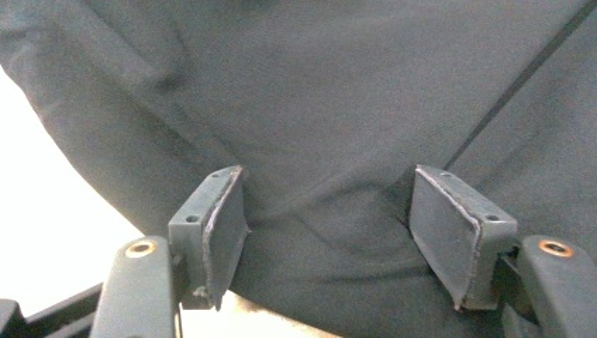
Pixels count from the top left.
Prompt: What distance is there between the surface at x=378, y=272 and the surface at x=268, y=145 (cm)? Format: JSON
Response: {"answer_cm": 6.0}

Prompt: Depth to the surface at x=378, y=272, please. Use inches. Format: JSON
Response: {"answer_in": 3.7}

